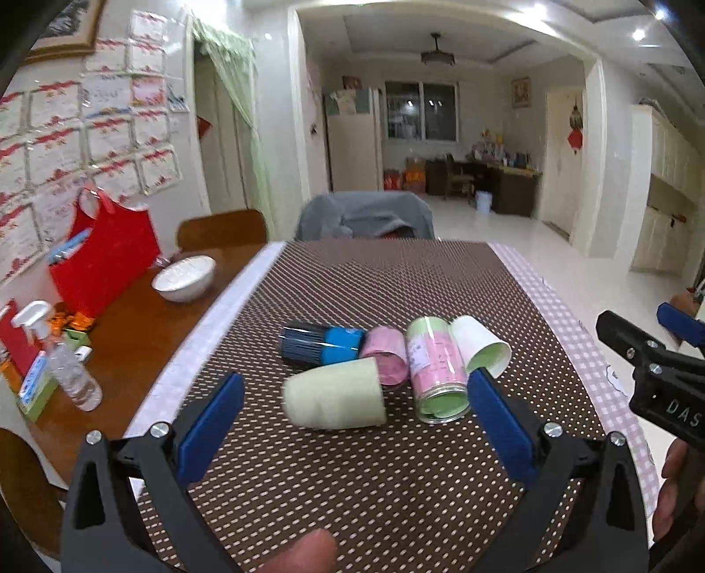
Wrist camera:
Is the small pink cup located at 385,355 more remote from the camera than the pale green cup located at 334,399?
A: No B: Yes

B

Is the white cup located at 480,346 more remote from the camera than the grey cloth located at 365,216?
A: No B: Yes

A

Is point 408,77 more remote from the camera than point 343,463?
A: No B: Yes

B

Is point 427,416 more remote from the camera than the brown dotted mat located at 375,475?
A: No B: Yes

B

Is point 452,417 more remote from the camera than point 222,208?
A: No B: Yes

A

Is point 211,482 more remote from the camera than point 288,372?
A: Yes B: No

B

